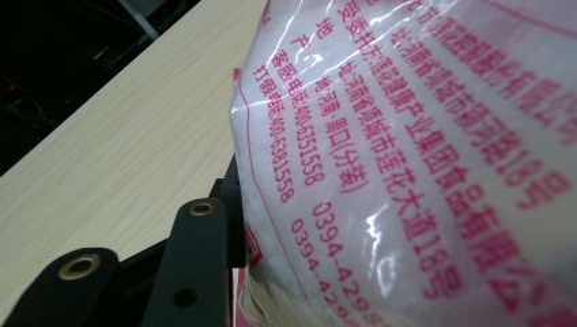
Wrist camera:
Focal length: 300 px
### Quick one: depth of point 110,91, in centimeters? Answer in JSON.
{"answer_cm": 39.0}

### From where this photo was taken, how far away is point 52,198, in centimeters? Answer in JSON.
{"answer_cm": 32.3}

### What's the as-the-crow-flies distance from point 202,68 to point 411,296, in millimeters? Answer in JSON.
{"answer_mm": 329}

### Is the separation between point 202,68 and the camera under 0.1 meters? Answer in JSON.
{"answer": false}

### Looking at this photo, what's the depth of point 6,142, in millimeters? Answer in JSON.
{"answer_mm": 1105}

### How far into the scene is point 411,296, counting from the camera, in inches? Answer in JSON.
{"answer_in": 2.2}

